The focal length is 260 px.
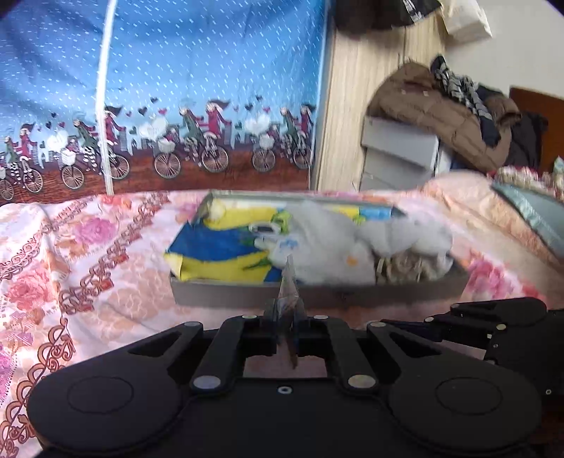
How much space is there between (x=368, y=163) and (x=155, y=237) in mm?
984

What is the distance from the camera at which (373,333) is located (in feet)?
0.283

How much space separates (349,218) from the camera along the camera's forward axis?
12.10 inches

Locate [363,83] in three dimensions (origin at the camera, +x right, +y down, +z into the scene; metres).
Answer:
(0.332, -0.675, 0.933)

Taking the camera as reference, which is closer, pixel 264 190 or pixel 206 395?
pixel 206 395

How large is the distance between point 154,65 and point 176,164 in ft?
1.177

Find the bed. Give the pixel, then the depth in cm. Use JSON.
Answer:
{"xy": [88, 254], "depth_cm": 28.1}

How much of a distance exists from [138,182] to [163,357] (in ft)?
2.946

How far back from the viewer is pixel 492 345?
0.110 m

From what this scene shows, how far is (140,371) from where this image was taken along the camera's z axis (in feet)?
0.187

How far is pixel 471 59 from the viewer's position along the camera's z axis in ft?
2.697

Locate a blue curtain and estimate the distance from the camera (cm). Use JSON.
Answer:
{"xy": [176, 88], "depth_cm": 68.6}

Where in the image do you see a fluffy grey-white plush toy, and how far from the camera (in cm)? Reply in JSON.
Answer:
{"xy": [338, 242], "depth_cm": 28.9}

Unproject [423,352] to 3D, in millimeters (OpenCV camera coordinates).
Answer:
(46, 37, 74)

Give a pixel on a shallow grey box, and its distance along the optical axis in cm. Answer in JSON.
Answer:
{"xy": [317, 290], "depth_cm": 24.2}

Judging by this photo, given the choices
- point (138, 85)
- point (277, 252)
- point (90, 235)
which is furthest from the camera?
point (138, 85)

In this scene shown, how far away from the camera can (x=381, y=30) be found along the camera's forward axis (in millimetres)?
781

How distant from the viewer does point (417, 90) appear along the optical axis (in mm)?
867

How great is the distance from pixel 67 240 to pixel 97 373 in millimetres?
365

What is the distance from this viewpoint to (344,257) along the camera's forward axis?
28.1 centimetres

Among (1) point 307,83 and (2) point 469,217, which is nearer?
(2) point 469,217

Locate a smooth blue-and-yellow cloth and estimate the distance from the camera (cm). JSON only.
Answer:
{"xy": [219, 254], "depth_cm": 31.7}
